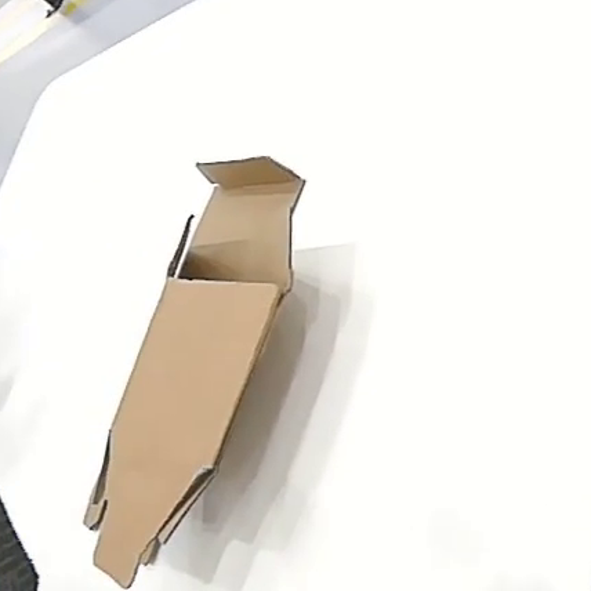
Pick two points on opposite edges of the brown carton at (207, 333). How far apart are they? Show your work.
Physical size ≈ 21.2 cm
Edges: (124, 587), (266, 158)
Size in pixels = √((266 − 124)² + (587 − 158)²) = 452 px
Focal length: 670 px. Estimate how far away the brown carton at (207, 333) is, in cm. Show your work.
Depth = focal length × physical size ÷ size in pixels = 670 × 21.2 ÷ 452 = 31.4 cm
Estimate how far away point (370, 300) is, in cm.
29.6
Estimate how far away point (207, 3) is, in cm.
52.7
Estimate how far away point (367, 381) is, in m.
0.281
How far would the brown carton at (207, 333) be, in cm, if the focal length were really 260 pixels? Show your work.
Depth = focal length × physical size ÷ size in pixels = 260 × 21.2 ÷ 452 = 12.2 cm
